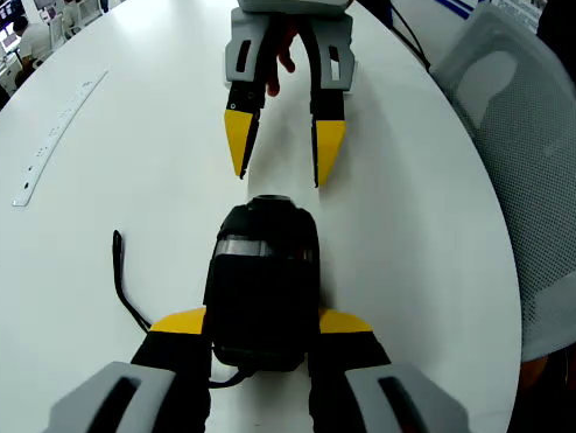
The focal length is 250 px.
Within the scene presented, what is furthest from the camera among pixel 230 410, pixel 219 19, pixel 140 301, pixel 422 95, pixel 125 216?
pixel 219 19

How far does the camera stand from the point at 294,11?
0.425 ft

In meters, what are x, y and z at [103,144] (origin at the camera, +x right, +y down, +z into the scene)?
(-0.234, -0.089, 0.240)

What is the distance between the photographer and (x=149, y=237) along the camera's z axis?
189mm

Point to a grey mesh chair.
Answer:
[543,182]

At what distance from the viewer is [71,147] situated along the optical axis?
0.789ft

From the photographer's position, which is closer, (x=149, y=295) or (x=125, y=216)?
(x=149, y=295)

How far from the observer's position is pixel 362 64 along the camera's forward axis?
313 millimetres

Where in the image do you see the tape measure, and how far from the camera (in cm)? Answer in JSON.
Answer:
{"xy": [260, 281], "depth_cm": 9.0}

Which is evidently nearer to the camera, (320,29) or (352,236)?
(320,29)

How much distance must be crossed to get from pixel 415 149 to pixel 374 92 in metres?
0.102

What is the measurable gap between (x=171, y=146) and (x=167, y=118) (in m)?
0.053

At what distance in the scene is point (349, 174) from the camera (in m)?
0.220

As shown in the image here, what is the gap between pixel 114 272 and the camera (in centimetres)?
16.8

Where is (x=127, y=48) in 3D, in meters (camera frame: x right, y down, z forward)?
(-0.369, -0.387, 0.384)

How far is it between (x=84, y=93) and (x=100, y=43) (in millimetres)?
368

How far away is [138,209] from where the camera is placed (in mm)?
200

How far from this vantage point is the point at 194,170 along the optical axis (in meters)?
0.220
